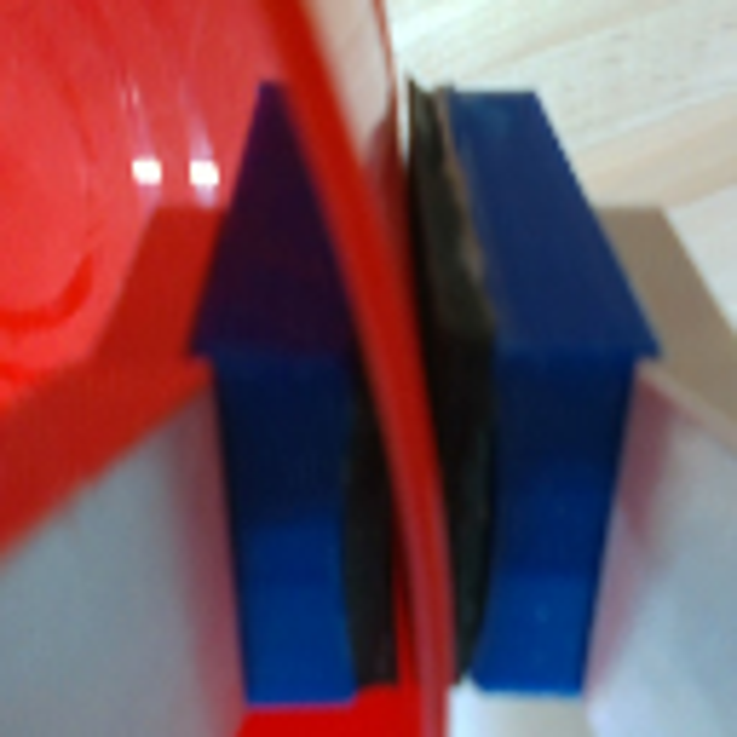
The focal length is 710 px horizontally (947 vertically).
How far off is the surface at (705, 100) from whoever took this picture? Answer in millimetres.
299 mm.
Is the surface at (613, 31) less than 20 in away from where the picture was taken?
Yes.
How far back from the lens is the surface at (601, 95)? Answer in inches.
11.5 in.
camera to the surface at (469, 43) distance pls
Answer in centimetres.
27.4 cm.
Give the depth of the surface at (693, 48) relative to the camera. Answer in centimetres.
28.9 cm.
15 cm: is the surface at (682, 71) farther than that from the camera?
Yes.
